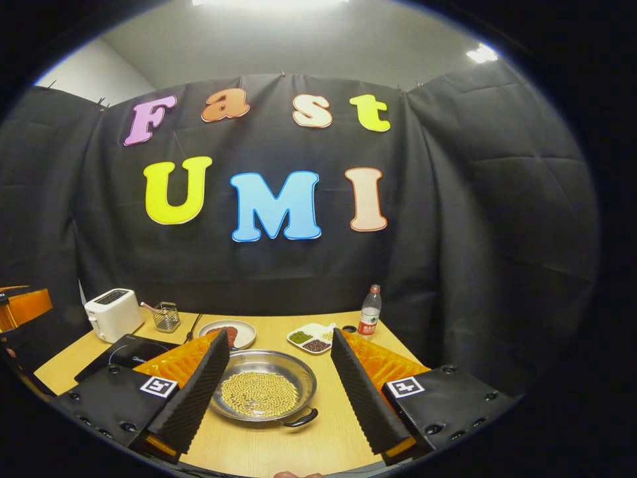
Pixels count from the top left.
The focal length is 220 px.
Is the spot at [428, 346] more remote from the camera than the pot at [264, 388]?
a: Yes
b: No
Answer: a: Yes
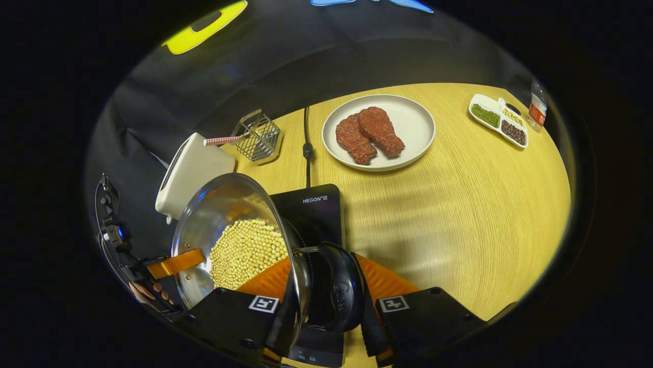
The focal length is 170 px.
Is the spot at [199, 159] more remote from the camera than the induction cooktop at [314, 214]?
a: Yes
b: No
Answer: a: Yes
